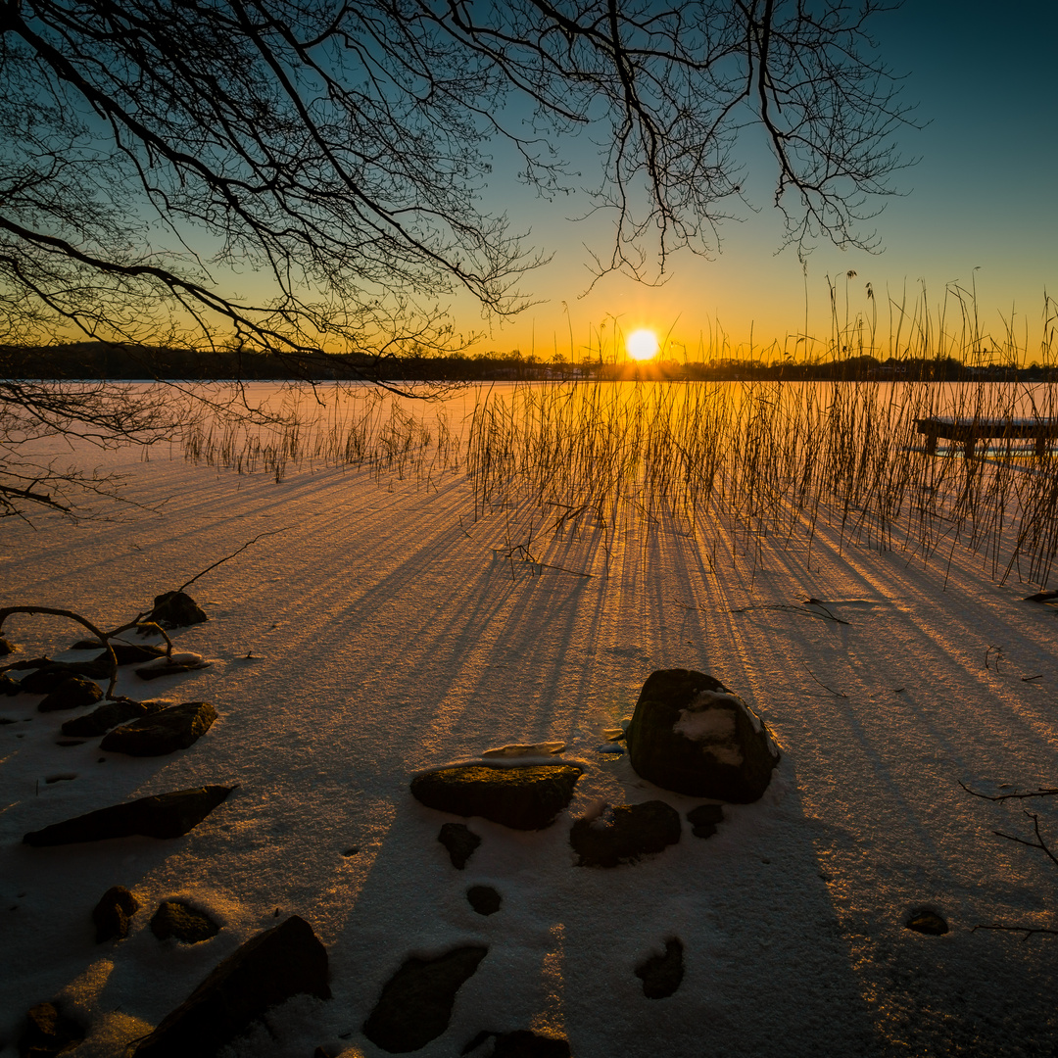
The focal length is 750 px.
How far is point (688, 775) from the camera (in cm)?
171.2
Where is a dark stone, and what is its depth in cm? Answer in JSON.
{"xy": [136, 817], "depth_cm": 154.3}
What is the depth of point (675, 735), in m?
1.749
